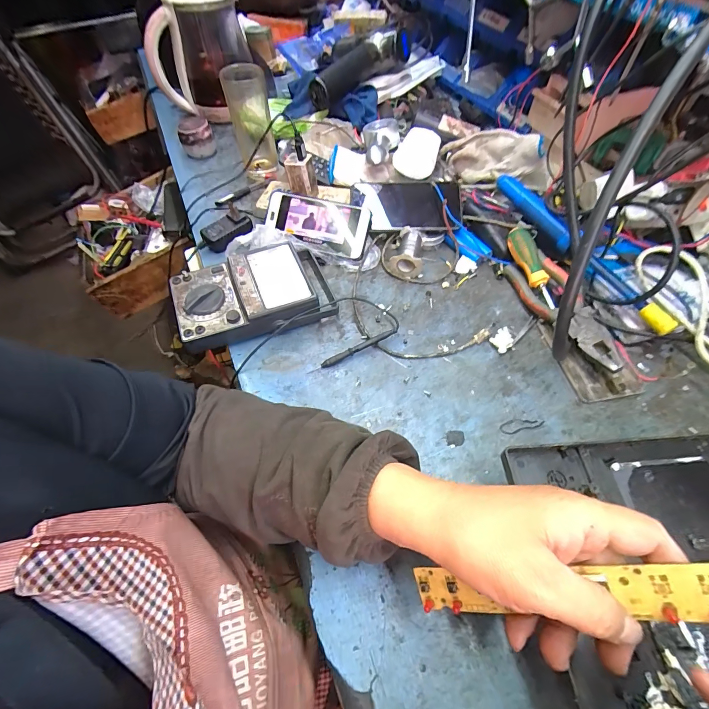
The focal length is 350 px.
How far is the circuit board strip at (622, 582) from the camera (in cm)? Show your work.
Edges: (418, 593), (708, 593)
Actual span parallel to the image plane ≈ 17.4 cm
Span in pixels = 708 - 418 = 290 px
Distance = focal length * actual span / span in pixels = 350 * 17.4 / 290 = 21.0 cm
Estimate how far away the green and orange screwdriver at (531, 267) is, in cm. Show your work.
Edges: (516, 226), (551, 309)
Actual span parallel to the image plane ≈ 12.0 cm
Span in pixels = sqrt((551 - 516)^2 + (309 - 226)^2) = 90 px
Distance = focal length * actual span / span in pixels = 350 * 12.0 / 90 = 46.7 cm
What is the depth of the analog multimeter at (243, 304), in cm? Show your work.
Edges: (174, 315), (323, 275)
Actual span parallel to the image plane ≈ 20.0 cm
Span in pixels = sqrt((323 - 174)^2 + (315 - 275)^2) = 154 px
Distance = focal length * actual span / span in pixels = 350 * 20.0 / 154 = 45.5 cm
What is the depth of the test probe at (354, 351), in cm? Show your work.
Edges: (320, 367), (397, 329)
Actual span parallel to the image plane ≈ 10.4 cm
Span in pixels = sqrt((397 - 320)^2 + (367 - 329)^2) = 86 px
Distance = focal length * actual span / span in pixels = 350 * 10.4 / 86 = 42.3 cm
